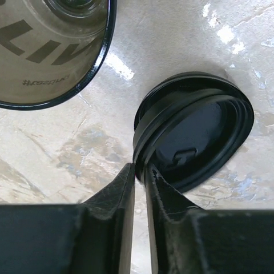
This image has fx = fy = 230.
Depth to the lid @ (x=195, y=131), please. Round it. ~18 cm.
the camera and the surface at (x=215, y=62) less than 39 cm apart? Yes.
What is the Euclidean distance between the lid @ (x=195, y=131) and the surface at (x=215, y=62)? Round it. ~5 cm.
